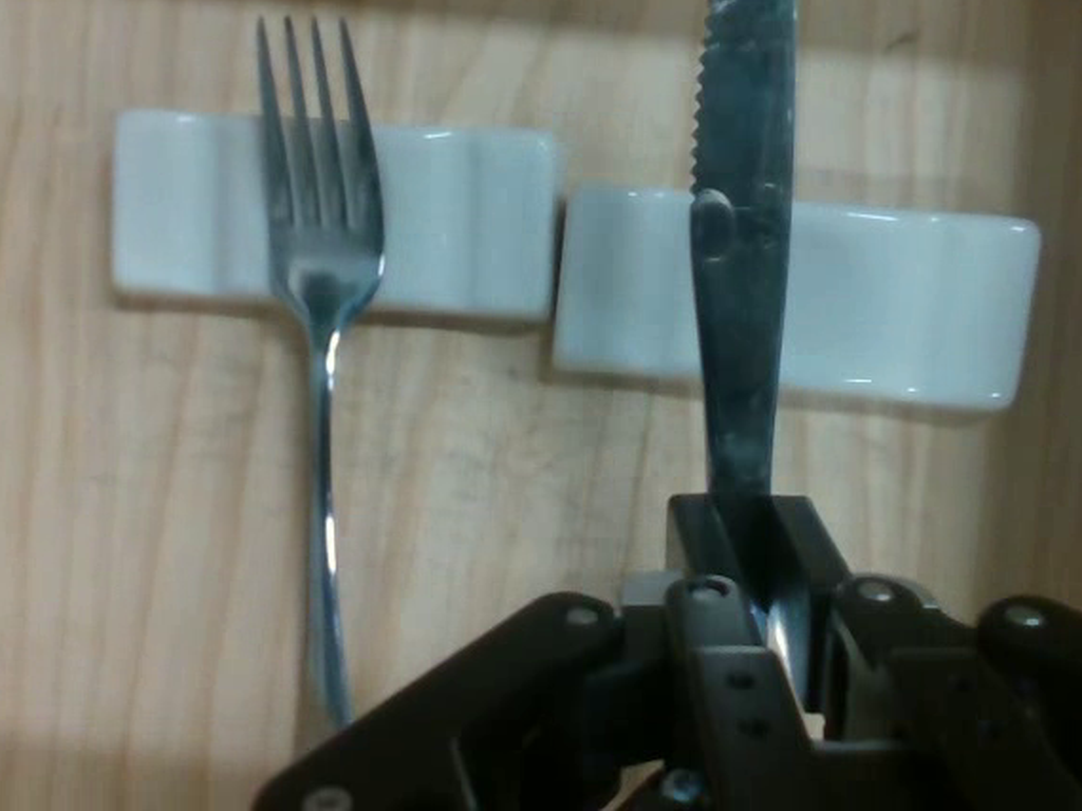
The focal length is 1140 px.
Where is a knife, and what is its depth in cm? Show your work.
Location: (743, 242)
Opposite edges: (696, 193), (793, 198)
Span in the image = √((793 - 696)² + (198 - 193)²) = 97 px
Actual span ≈ 1.4 cm
Distance from the camera = focal length · actual span / span in the image = 1140 · 1.4 / 97 = 16.5 cm
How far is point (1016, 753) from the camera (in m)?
0.100
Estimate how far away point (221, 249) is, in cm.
28.1
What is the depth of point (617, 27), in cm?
29.7
